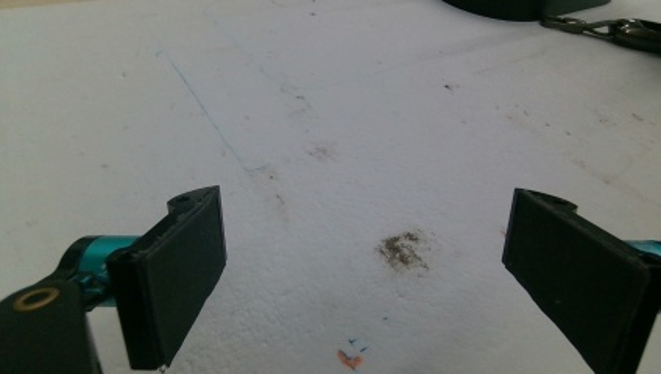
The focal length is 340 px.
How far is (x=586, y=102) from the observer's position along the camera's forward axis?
0.873ft

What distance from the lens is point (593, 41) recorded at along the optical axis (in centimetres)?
35.4

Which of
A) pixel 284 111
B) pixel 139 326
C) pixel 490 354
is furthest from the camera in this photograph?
pixel 284 111

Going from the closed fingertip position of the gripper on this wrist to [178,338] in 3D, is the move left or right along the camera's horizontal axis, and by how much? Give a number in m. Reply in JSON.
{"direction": "left", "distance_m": 0.041}

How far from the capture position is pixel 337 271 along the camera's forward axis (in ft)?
0.481

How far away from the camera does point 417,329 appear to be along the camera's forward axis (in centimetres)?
13.3

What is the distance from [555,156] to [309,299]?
7.22 inches

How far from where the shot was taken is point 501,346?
132mm

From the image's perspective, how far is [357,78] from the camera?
0.836 ft

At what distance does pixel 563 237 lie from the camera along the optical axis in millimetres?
77

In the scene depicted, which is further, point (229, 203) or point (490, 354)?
point (229, 203)

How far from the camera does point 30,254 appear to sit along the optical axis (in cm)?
13.8

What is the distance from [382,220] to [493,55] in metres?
0.228

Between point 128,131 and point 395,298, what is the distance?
17.1 centimetres

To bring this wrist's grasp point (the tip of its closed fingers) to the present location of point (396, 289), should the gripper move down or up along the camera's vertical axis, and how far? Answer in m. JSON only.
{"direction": "down", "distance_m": 0.036}

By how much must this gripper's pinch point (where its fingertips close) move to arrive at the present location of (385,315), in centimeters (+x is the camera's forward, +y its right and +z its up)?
(2.2, 1.3, -4.4)

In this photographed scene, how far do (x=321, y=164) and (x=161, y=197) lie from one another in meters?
0.084

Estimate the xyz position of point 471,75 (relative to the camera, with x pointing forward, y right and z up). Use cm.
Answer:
(27.6, 11.5, 9.1)

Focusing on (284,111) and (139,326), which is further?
(284,111)

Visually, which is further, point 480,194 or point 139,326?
point 480,194

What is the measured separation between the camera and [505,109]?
9.69 inches

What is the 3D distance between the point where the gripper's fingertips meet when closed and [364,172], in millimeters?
78

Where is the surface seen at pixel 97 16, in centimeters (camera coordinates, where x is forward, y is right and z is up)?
(28.3, -19.6, 14.4)

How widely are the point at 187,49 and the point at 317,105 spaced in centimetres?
11.9

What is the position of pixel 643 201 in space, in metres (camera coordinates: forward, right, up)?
(0.195, 0.182, -0.009)

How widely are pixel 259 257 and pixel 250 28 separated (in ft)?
0.745

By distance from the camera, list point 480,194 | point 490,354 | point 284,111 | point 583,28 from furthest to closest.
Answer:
point 583,28 > point 284,111 > point 480,194 > point 490,354
